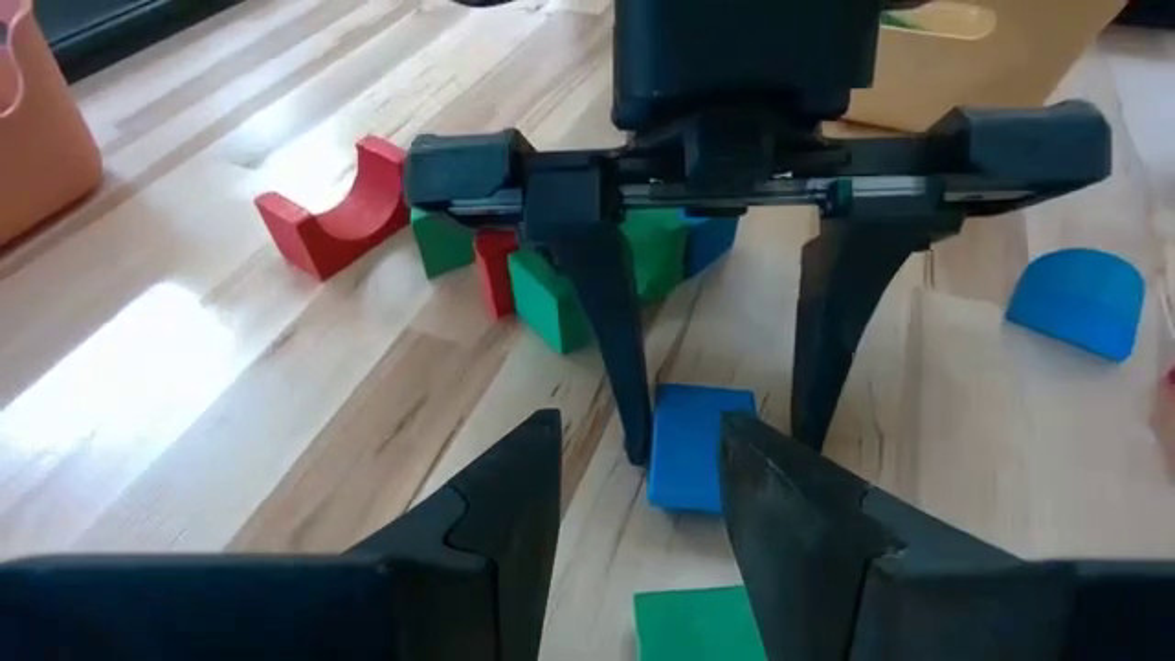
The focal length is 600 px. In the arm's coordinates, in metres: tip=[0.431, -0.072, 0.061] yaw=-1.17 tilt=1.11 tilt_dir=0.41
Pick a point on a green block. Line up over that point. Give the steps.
Green block: at (698, 623)
Where the gripper would land: (635, 584)
Offset right in the image ≈ 0.013 m
Offset up in the image ≈ -0.016 m
Image right, in the arm's axes = (cos(yaw), sin(yaw)) = (cos(-1.17), sin(-1.17)) = (0.390, -0.921)
Image up, in the arm's axes = (-sin(yaw), cos(yaw)) = (0.921, 0.390)
Move = offset right × image right + offset up × image up = 0.013 × (0.390, -0.921) + (-0.016) × (0.921, 0.390) = (-0.010, -0.018) m
New position = tip + move = (0.431, -0.072) + (-0.010, -0.018) = (0.421, -0.090) m
Length of the move = √((-0.010)² + (-0.018)²) = 0.021 m
Already lined up (within 0.02 m)? 0.021 ≥ 0.02, so no
